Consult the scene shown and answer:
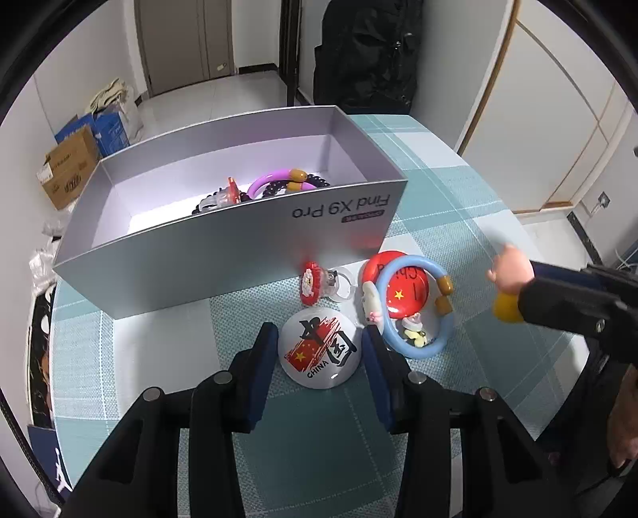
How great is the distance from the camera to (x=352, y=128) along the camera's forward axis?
136 millimetres

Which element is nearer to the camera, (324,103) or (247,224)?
(247,224)

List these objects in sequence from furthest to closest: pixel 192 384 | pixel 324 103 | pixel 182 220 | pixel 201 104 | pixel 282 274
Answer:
pixel 201 104, pixel 324 103, pixel 282 274, pixel 192 384, pixel 182 220

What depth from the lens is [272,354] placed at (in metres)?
0.10

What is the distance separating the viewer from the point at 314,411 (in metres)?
0.10

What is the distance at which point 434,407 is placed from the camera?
60mm

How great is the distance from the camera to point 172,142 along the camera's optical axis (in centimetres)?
12.8

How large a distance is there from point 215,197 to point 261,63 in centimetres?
238.7

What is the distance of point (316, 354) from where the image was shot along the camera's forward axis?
112 millimetres

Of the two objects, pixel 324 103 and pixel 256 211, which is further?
pixel 324 103

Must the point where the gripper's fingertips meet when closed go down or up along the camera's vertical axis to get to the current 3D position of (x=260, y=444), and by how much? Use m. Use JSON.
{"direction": "down", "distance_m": 0.047}

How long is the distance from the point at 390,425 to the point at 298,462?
59mm

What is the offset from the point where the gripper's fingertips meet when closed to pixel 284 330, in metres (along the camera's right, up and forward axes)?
(-0.017, 0.006, -0.012)

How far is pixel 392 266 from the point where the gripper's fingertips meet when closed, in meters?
0.06

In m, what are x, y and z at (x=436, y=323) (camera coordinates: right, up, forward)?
(0.069, -0.031, 0.132)

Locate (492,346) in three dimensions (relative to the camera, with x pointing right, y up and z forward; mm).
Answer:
(111, -48, 123)

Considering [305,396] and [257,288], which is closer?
[305,396]

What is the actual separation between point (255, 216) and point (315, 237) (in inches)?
1.30

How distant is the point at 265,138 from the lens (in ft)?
0.51

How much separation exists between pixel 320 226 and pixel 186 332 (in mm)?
92

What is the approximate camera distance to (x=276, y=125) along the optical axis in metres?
0.15

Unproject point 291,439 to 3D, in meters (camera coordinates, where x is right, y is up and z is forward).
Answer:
(-0.013, -0.079, 0.096)

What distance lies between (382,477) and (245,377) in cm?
8.6

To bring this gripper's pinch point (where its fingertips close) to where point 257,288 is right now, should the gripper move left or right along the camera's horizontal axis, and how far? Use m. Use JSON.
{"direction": "left", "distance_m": 0.034}

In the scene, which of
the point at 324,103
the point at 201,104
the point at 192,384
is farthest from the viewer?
the point at 201,104

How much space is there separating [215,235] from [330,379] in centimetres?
8.2

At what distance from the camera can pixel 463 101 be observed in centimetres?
29.2
